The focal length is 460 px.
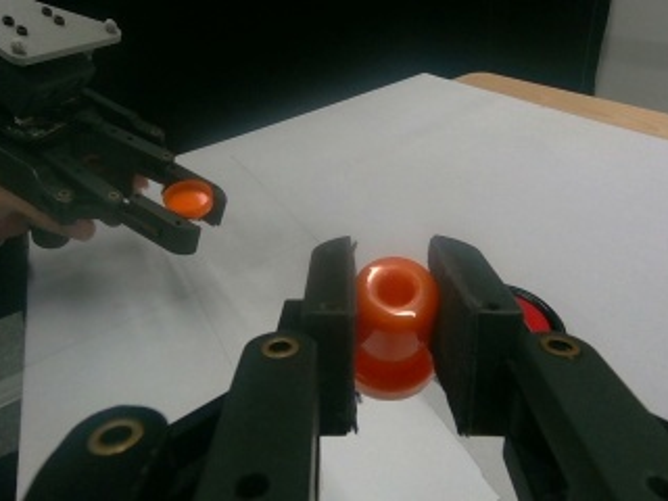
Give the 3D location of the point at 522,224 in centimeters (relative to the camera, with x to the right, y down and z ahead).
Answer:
(13.2, -1.8, 31.1)

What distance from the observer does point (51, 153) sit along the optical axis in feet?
0.80

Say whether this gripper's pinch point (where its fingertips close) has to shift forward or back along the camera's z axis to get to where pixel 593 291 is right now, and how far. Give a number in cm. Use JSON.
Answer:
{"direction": "forward", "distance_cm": 13.9}

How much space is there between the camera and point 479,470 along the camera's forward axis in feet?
0.60

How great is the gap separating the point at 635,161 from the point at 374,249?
0.23 m

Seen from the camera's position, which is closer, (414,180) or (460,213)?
(460,213)

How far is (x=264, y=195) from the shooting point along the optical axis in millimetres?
407

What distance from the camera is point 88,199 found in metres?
0.24

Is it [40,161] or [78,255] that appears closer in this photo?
[40,161]

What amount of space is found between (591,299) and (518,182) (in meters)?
0.14

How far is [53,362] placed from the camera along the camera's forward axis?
0.921 ft

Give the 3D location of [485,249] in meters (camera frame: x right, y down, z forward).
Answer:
(0.101, -0.001, 0.297)

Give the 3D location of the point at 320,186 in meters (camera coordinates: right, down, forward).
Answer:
(-0.012, -0.056, 0.402)

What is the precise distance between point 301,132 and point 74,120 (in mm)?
277

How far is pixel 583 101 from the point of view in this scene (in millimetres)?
496

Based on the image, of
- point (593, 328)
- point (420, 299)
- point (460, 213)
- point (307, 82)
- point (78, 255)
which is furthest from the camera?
point (307, 82)

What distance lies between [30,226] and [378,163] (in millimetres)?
273

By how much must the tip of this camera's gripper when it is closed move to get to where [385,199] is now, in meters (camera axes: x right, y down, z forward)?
(0.029, -0.048, 0.256)

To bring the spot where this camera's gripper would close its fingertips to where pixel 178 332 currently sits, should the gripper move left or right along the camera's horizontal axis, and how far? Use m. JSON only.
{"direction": "left", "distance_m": 0.109}

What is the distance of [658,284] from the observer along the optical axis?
24.6cm

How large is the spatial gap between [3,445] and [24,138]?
3.930ft

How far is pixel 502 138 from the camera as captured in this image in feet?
1.38

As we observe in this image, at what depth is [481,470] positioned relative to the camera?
184mm

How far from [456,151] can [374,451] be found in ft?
0.97

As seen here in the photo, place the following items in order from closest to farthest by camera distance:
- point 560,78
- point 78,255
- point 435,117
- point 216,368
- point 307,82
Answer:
point 216,368 < point 78,255 < point 435,117 < point 307,82 < point 560,78

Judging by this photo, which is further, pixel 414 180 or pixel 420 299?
pixel 414 180

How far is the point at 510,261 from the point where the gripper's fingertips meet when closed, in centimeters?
19.8
